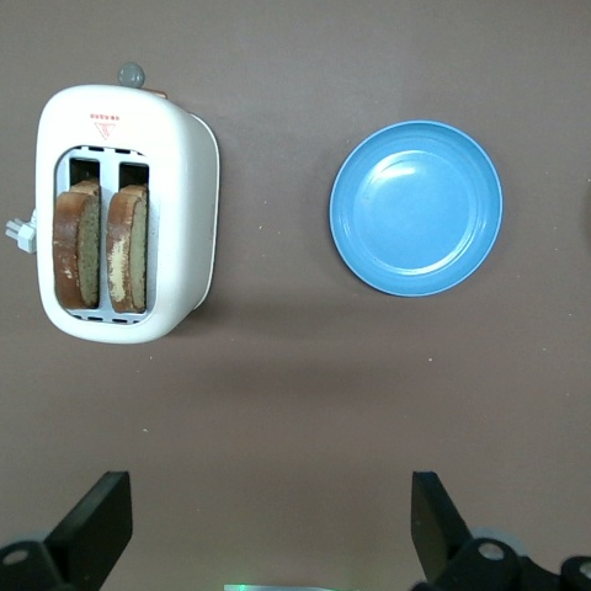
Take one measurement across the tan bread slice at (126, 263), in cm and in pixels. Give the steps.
Actual size ≈ 10.1 cm
Edge pixels: (126, 186), (126, 312)
Apparent size = 312 − 186 = 126 px
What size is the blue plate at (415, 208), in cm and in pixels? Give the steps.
Actual size ≈ 19.7 cm
Edge pixels: (416, 121), (416, 296)
Apparent size = 296 − 121 = 175 px
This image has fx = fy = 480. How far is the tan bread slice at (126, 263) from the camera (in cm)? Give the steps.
Distance from the camera = focal length × actual size ÷ apparent size = 480 × 10.1 ÷ 126 = 38.5 cm
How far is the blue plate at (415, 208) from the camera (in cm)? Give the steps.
Distance from the camera = focal length × actual size ÷ apparent size = 480 × 19.7 ÷ 175 = 54.0 cm
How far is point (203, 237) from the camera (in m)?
0.490
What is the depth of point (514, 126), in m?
0.547
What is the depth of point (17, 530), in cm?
64.8
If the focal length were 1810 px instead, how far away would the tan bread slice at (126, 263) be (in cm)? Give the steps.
Distance from the camera = focal length × actual size ÷ apparent size = 1810 × 10.1 ÷ 126 = 145.1 cm
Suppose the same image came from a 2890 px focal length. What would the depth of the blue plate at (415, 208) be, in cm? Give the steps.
Distance from the camera = focal length × actual size ÷ apparent size = 2890 × 19.7 ÷ 175 = 325.3 cm
